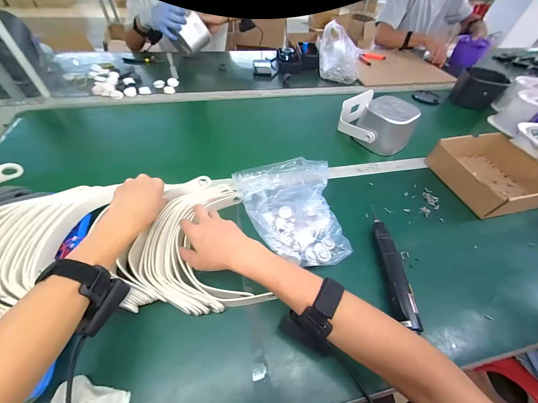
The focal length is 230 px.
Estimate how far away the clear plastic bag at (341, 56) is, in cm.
91.2
